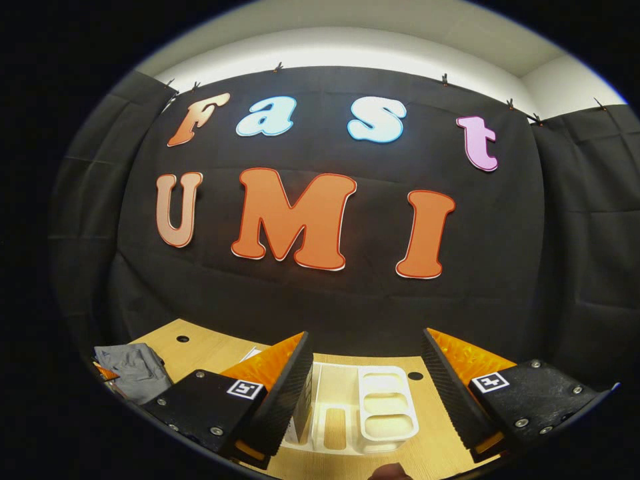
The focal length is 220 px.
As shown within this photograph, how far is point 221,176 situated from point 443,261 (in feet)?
2.60

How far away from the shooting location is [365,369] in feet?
1.21

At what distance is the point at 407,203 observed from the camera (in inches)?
22.82

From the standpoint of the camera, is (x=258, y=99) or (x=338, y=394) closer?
(x=338, y=394)

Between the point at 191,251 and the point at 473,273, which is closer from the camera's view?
the point at 473,273

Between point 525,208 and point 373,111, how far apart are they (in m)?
0.69

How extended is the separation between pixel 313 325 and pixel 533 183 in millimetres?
1062

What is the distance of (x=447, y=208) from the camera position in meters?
0.56

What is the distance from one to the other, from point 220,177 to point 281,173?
0.748 ft

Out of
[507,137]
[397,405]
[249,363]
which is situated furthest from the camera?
[507,137]

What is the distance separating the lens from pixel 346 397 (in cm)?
37.5

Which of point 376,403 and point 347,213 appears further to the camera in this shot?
point 347,213

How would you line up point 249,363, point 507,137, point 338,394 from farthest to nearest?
point 507,137, point 338,394, point 249,363

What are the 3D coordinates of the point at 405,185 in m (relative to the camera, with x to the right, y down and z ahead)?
(0.244, -0.187, 0.576)

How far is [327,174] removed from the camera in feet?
1.97

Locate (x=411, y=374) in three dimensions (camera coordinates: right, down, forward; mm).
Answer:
(278, 505, 527)

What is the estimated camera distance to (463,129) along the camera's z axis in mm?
535

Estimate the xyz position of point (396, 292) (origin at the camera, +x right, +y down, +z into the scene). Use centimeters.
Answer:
(23.1, 18.4, 61.2)

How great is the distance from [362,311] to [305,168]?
0.53 metres

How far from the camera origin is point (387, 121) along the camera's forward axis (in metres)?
0.57

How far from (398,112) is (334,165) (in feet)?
1.04

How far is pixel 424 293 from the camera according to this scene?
23.62 inches

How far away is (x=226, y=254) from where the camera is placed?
2.195 feet
